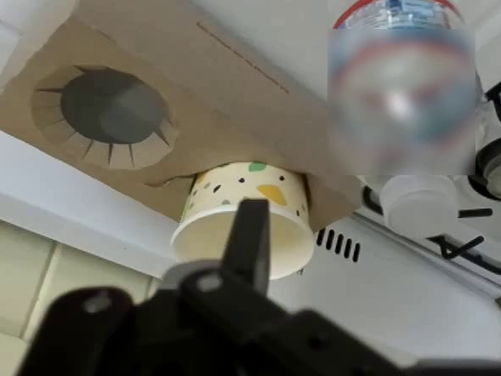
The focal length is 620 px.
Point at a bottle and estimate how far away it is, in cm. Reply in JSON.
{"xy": [401, 66], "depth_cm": 24.9}
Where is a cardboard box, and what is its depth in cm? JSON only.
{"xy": [136, 92], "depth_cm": 36.1}
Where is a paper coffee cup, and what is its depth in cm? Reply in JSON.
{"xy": [238, 181], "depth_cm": 37.8}
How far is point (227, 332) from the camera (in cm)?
10.0
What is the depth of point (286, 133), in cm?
39.6
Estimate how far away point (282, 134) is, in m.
0.393
